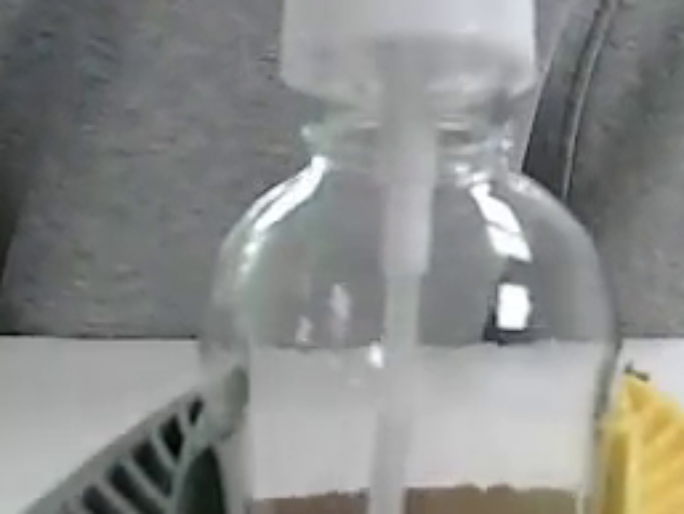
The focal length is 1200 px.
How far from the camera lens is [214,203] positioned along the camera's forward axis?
0.463 meters

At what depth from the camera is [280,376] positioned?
0.111m

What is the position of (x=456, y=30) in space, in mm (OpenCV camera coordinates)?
(10, -20, 103)

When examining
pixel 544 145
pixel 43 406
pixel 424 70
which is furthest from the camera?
pixel 544 145

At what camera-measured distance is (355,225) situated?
0.355 feet

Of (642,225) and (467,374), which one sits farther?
(642,225)

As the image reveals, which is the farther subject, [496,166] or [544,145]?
[544,145]

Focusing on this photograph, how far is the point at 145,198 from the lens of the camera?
0.459m

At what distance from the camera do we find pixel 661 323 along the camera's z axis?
1.746ft

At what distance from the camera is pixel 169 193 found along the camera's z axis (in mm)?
459

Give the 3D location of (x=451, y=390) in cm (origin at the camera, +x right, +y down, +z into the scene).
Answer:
(1.0, 1.2, 10.7)

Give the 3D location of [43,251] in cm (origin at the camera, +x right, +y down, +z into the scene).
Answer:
(-11.5, -0.2, 47.0)

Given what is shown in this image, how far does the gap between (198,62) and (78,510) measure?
0.344 meters

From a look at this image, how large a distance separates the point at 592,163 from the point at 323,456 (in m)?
0.434

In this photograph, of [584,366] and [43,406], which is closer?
[584,366]

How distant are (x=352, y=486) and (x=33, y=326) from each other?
1.261 feet

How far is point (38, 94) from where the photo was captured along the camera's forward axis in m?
0.437

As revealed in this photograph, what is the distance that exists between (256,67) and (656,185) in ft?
0.633

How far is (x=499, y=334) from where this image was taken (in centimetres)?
10.8

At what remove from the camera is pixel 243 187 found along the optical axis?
0.461m

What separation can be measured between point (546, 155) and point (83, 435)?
232 millimetres

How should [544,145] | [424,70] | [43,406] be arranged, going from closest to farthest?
[424,70]
[43,406]
[544,145]
